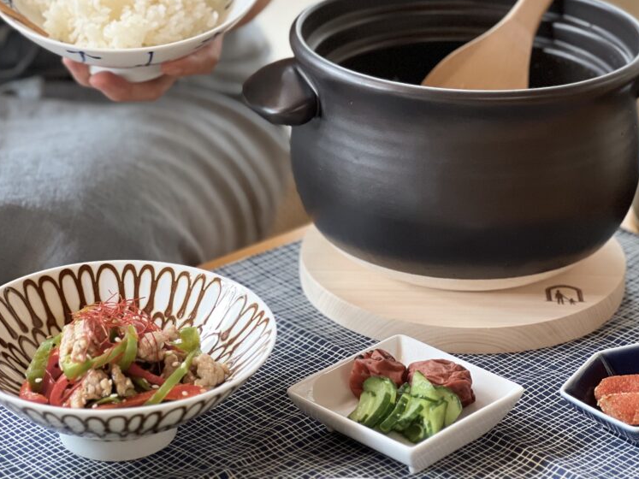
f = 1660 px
**Question:** Guess how far the wooden rice paddle at (526,14) is from the lens.
**Answer:** About 1010 mm.

**Question:** Could you check which is nearer to the camera, pixel (423,62) or the bowl with brown petal pattern at (80,286)?
**Answer:** The bowl with brown petal pattern at (80,286).

**Question:** How far is the black clay pot at (461,139) from me, looking through this camera?
**Answer:** About 888 mm.

**Question:** How far is the stir-fried vegetable dish at (119,361) from me, looking through this camera?
**Answer:** About 832 mm.

**Question:** the depth at pixel (26,384)?
**Answer:** About 842 mm.

**Question:** So how far is the stir-fried vegetable dish at (119,361) from the bowl with brown petal pattern at (80,286)?
**Answer:** About 89 mm.

**Question:** does pixel (43,366) exceed 500 mm in distance from the camera
(yes/no)
**Answer:** Yes.

